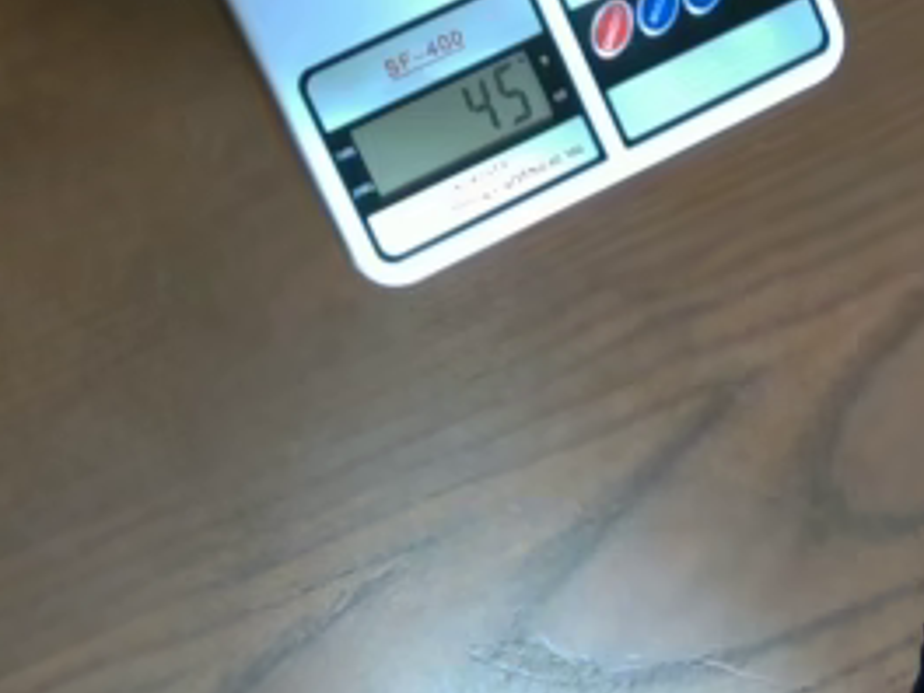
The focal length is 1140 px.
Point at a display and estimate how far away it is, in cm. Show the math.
Location: (474, 110)
Opposite edges: (366, 162), (538, 83)
Apparent size = √((538 − 366)² + (162 − 83)²) = 189 px
Real size ≈ 5.1 cm
Depth = focal length × real size / apparent size = 1140 × 5.1 / 189 = 30.8 cm
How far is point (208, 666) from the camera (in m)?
0.303
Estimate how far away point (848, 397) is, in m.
0.328
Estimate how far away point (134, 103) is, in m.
0.311
